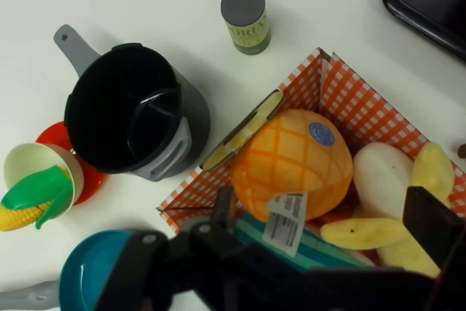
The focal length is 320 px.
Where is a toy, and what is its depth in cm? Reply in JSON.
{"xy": [294, 157], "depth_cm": 19.6}
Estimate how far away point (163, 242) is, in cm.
10.7
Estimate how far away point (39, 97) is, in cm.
38.1
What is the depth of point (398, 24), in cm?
33.4
